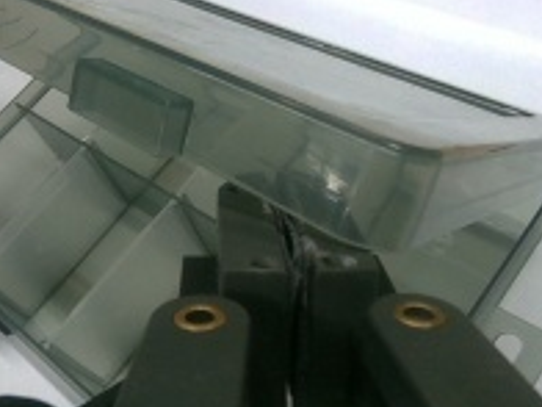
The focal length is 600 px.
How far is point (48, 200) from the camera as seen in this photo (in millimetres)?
215

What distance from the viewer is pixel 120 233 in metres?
0.246

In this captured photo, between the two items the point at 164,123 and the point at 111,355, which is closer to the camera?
the point at 164,123

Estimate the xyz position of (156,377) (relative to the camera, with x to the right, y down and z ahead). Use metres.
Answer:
(-0.012, 0.019, 0.063)

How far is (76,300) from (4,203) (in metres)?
0.059

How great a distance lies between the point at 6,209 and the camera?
10.10 inches

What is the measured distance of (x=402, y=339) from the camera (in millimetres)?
70

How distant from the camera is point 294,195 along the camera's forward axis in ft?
0.294

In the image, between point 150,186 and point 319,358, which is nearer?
point 319,358

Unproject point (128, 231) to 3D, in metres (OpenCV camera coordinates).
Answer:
(-0.059, 0.012, 0.246)

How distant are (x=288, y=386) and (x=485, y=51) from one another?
0.214 m

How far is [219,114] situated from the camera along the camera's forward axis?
92 millimetres

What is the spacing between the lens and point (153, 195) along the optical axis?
0.248 m

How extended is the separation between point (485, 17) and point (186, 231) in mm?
163

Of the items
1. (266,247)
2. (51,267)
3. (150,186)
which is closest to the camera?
(266,247)

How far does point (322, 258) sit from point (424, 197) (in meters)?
0.016

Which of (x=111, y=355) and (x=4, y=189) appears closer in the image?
(x=111, y=355)

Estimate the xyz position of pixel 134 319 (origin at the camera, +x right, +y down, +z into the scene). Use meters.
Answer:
(-0.048, 0.040, 0.204)

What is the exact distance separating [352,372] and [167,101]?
50 millimetres

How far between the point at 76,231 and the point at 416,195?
178 millimetres

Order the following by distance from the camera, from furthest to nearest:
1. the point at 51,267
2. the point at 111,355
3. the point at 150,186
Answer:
the point at 150,186 → the point at 51,267 → the point at 111,355

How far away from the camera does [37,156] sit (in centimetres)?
26.1

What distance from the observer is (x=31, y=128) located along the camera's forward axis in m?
0.252
